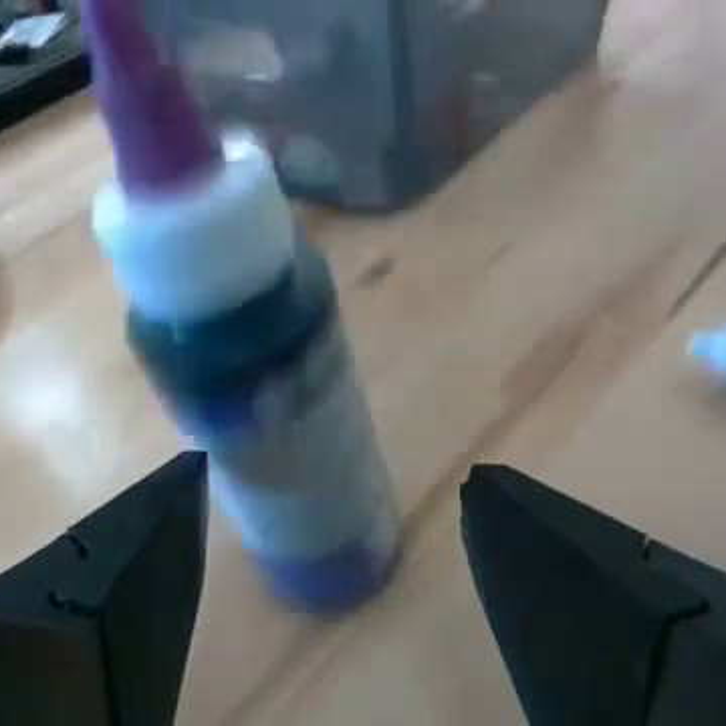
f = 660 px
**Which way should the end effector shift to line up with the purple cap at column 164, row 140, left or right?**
left

